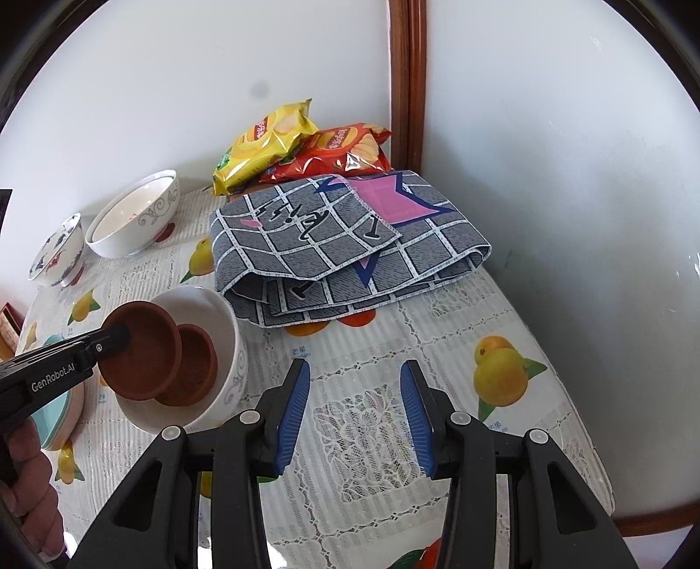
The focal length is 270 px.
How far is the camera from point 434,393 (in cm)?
9.1

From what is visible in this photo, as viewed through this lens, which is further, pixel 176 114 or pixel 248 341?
pixel 176 114

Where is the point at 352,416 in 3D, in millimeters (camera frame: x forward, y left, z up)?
(186, 2, -87)

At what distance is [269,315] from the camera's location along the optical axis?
0.721 feet

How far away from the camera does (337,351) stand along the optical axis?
0.721ft

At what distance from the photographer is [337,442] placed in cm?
17.4

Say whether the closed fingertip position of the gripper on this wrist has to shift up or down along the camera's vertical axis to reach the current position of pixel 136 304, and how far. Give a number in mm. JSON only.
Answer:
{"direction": "up", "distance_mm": 32}

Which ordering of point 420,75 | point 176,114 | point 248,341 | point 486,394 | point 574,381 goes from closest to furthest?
point 486,394, point 248,341, point 574,381, point 176,114, point 420,75

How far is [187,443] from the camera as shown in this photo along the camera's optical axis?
0.065 m

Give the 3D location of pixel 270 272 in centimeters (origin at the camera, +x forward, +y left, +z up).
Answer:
(19.6, 6.5, 1.9)

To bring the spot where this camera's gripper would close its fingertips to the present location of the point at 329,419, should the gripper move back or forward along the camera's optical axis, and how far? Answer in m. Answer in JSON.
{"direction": "forward", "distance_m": 0.055}

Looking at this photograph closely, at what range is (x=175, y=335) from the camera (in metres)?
0.151

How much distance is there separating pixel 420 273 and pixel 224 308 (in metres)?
0.163

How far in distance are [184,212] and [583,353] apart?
655 millimetres

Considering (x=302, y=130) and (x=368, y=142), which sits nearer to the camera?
(x=302, y=130)

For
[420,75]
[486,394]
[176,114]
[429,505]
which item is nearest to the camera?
[429,505]

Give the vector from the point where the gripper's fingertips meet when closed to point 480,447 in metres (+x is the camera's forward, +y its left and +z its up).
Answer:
(-0.067, -0.034, -0.006)

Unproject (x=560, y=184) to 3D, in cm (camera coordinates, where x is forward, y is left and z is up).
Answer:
(23.9, -25.2, 14.0)

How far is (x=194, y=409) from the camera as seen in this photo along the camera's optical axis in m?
0.163

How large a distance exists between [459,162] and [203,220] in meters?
0.435

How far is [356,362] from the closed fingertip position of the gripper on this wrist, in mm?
85

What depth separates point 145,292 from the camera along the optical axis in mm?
268

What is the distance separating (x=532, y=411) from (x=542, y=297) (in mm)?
222

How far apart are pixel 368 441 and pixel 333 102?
0.545 metres

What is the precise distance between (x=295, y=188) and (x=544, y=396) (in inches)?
13.13

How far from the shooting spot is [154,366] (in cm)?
15.0

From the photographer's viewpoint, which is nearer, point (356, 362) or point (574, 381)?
point (356, 362)
